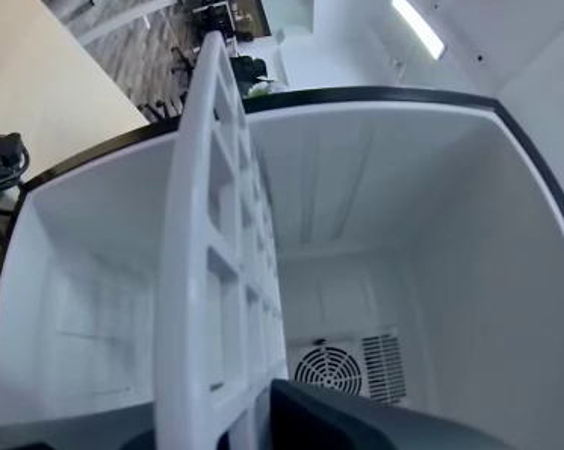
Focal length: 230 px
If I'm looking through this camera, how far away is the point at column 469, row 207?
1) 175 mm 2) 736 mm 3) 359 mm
1
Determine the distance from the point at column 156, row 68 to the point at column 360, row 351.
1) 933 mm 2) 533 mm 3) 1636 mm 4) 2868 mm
4
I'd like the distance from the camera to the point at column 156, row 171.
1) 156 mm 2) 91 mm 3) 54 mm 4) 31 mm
1
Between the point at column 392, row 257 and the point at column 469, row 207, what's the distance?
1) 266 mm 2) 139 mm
2
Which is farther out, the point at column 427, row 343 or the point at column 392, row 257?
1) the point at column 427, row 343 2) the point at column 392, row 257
2
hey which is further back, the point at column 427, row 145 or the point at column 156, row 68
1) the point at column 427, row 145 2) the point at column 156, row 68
2
